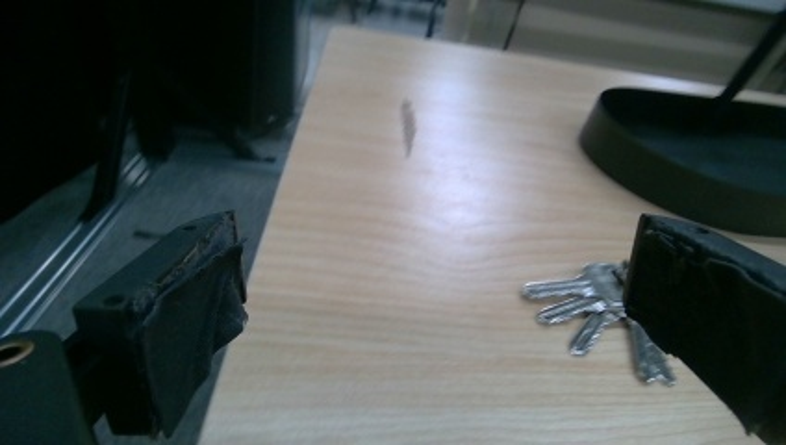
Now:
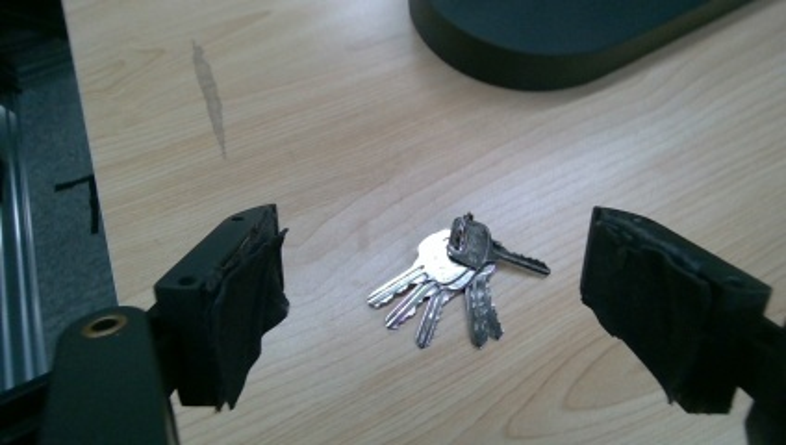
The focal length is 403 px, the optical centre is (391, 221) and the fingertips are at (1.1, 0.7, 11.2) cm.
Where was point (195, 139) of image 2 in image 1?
[386, 139]
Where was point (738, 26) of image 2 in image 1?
out of view
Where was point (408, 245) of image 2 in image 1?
[570, 269]
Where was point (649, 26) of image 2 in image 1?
out of view
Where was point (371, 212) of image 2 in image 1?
[534, 234]
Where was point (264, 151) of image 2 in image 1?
[442, 165]
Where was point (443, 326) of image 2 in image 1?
[601, 347]
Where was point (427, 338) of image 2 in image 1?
[582, 349]
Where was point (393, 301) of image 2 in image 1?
[549, 300]
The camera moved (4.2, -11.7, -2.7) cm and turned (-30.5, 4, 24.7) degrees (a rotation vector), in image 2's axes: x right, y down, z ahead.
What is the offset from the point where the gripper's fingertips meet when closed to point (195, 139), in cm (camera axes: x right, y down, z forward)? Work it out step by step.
Same point in image 1: (386, 139)
Lens distortion: small
Without the rotation = (386, 139) rotated by (30.5, -4, -24.7) degrees = (251, -113)
Disparity in y = -113 - 139 = -252 px
Pixels from centre = -113 - 221 = -334 px
Depth = (focal length * move down - pixels from centre * move ahead) / disparity = (403 * (-11.7) - (-334) * (-2.7)) / (-252) = (-4715.1 - 901.8) / (-252) = -5616.9 / (-252) = 22.3 cm
Right of the camera = (x - centre x) * depth / focal length = (195 - 391) * 22.3 / 403 = -10.8 cm
Down from the camera = (y - centre y) * depth / focal length = (139 - 221) * 22.3 / 403 = -4.5 cm
From the fingertips = (right, down, depth) - fingertips = (-10.8, -4.5, 22.3) - (1.1, 0.7, 11.2) = (-11.9, -5.2, 11.1) cm
Between the fingers? no
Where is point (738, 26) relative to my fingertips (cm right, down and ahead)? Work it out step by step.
Same point in image 1: out of view, so can't triangulate
Depth ≈ 23.9 cm
Right of the camera ≈ 20.8 cm
Down from the camera ≈ -11.7 cm
From the fingertips = (right, down, depth) - fingertips = (20.8, -11.7, 23.9) - (1.1, 0.7, 11.2) = (19.7, -12.4, 12.7) cm
Between the fingers? no
